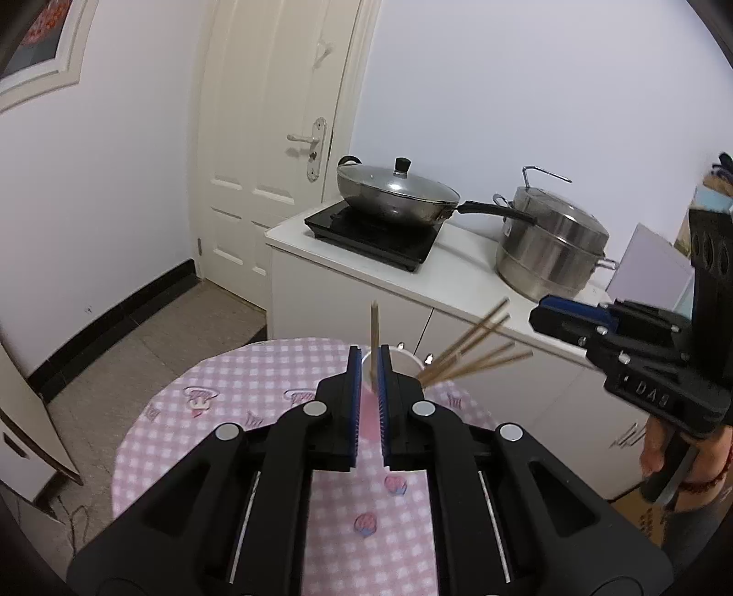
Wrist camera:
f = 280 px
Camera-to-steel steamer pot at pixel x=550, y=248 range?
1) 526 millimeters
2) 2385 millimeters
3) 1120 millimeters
1
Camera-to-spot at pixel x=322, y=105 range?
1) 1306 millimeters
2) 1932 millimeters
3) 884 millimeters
3
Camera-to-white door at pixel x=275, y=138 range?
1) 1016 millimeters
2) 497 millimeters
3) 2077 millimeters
1
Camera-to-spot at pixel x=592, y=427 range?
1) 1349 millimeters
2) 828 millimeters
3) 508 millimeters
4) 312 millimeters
3
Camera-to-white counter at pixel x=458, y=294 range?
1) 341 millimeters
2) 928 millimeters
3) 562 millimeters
3
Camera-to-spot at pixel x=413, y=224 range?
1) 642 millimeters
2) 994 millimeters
1
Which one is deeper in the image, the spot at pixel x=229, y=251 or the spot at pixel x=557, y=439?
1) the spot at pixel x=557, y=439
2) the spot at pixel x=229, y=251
2
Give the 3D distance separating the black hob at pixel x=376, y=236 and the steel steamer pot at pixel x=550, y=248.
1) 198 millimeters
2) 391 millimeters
2
